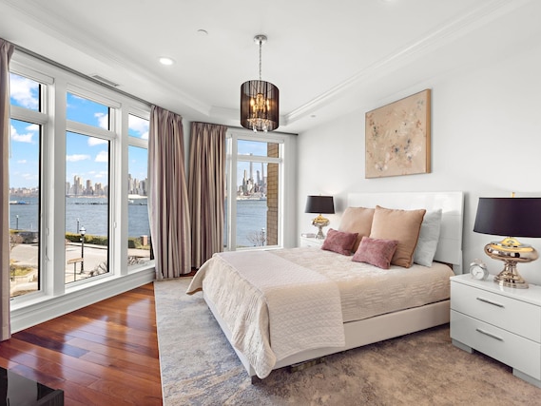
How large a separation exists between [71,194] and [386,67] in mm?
3691

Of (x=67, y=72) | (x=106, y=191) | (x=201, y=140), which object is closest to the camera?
(x=67, y=72)

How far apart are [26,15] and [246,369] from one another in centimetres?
306

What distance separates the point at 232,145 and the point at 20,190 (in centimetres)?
315

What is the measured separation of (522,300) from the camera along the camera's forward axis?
1.98 meters

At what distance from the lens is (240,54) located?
9.63 feet

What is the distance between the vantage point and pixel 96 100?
139 inches

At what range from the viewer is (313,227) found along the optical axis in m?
5.31

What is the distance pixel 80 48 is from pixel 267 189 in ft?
12.5

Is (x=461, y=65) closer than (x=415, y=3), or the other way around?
(x=415, y=3)

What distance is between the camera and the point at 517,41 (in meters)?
2.39

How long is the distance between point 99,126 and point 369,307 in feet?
12.0

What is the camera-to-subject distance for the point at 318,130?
5.13 meters

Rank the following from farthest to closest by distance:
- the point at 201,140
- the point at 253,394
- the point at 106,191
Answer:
the point at 201,140 > the point at 106,191 > the point at 253,394

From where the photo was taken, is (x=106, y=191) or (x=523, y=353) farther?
(x=106, y=191)

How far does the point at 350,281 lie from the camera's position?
2296 mm

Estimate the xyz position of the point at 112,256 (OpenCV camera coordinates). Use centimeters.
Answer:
(-212, 71, 390)

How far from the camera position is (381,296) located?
2366 mm

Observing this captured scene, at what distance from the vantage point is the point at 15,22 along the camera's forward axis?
2.19 meters

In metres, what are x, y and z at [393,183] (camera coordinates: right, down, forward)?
(1.54, -0.24, 3.68)

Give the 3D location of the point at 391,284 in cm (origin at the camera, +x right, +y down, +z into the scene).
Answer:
(100, 68, 243)

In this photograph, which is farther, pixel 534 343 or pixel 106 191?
pixel 106 191

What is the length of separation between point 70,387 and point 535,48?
4260mm
